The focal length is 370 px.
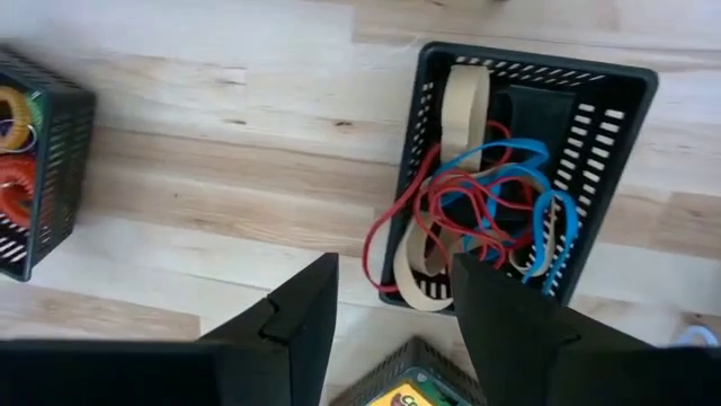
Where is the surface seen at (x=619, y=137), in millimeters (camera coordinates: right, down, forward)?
(132, -35, 185)

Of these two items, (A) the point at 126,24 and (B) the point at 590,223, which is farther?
(A) the point at 126,24

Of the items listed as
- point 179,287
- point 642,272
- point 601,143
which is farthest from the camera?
point 179,287

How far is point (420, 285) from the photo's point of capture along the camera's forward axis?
23.7 cm

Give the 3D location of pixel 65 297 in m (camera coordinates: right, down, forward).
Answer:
(-0.283, 0.088, 0.347)

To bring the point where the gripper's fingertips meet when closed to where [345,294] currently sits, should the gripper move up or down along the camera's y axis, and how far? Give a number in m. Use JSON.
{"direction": "down", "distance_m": 0.056}

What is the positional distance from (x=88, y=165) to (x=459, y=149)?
0.941ft

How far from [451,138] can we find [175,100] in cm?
19.6

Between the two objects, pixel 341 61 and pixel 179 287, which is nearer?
pixel 341 61

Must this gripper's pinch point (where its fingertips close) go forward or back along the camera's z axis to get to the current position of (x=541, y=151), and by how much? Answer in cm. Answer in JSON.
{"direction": "forward", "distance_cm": 10.0}

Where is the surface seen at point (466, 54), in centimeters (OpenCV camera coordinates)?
(5.2, -7.3, 17.8)

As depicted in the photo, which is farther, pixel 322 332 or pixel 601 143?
pixel 601 143

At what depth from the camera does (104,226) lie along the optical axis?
0.31m

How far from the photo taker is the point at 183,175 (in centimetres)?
28.3

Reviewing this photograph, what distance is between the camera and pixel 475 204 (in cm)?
22.2

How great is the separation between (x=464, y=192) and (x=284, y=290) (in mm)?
162

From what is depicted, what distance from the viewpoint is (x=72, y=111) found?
24.8 centimetres

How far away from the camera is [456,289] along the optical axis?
99 mm

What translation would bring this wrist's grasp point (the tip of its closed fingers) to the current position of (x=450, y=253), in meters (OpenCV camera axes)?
(0.050, 0.014, 0.139)

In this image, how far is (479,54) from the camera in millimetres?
177

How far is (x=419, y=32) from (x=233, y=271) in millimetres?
233

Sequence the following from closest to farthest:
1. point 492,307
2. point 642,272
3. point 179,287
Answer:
point 492,307 < point 642,272 < point 179,287

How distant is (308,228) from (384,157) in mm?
82

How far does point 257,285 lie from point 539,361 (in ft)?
0.92

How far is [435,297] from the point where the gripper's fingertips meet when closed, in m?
0.13

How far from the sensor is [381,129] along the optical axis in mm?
249

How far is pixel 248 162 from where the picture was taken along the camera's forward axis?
0.890ft
